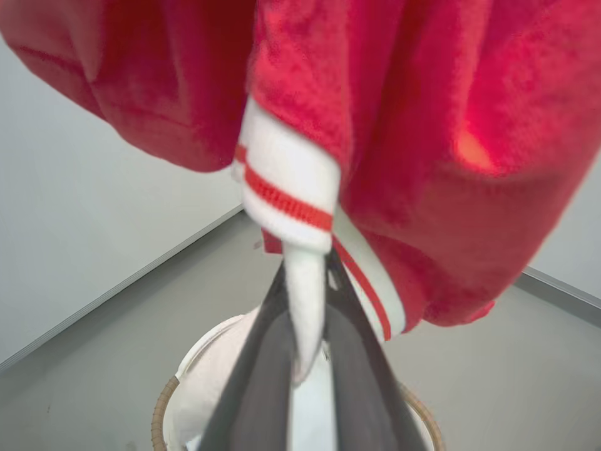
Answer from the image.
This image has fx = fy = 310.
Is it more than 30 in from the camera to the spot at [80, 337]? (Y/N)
N

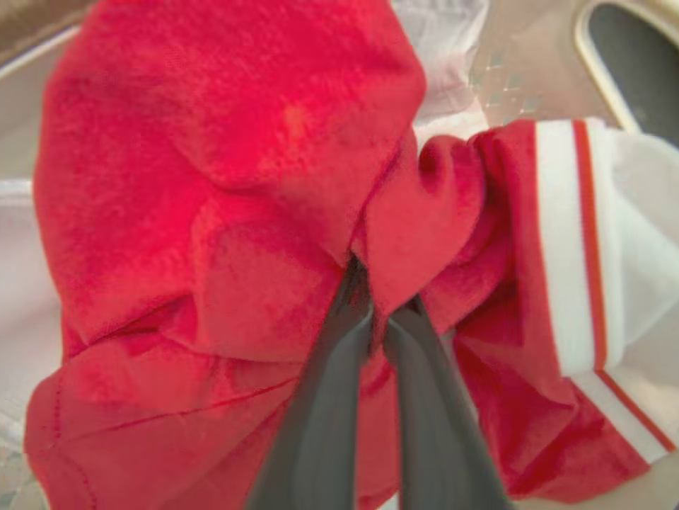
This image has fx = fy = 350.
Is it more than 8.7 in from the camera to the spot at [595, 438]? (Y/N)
N

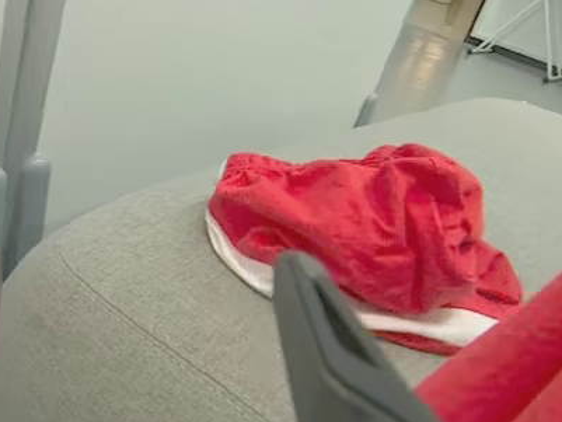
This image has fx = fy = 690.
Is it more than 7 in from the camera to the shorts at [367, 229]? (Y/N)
Y

